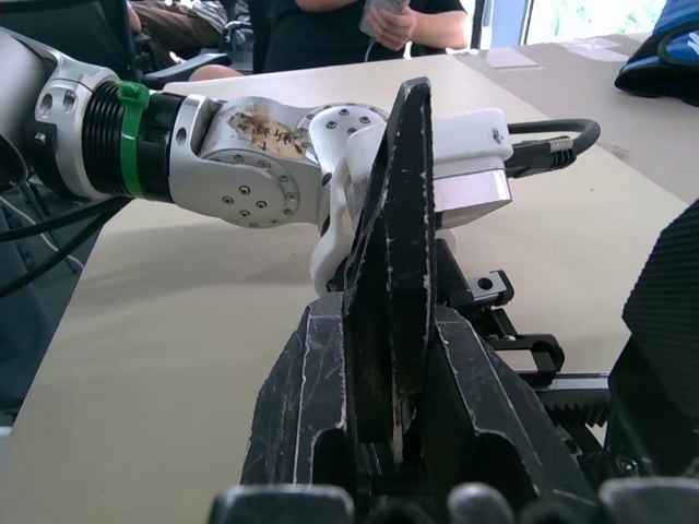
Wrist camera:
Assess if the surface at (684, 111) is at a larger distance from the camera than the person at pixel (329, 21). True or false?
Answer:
false
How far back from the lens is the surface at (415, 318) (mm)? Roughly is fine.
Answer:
about 72 mm
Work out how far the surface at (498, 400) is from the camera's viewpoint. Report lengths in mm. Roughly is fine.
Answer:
about 63 mm
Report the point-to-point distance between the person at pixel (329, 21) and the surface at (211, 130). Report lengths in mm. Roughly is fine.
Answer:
about 947 mm
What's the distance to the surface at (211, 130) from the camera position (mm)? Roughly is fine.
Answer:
about 215 mm
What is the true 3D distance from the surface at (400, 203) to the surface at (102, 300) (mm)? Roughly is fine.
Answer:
about 234 mm
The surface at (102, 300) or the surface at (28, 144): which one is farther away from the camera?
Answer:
the surface at (102, 300)
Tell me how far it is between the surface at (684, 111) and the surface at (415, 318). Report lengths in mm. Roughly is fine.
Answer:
about 496 mm
